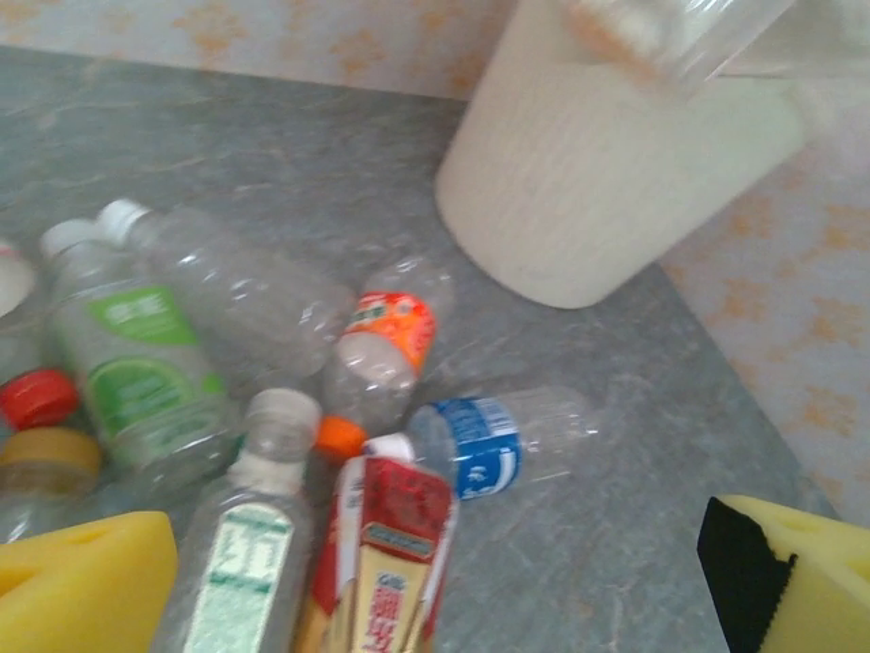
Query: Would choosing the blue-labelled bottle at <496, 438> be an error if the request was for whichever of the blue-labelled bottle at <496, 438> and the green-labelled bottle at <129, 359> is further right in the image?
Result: no
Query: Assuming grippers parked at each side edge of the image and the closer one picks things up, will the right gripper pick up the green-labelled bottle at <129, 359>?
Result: no
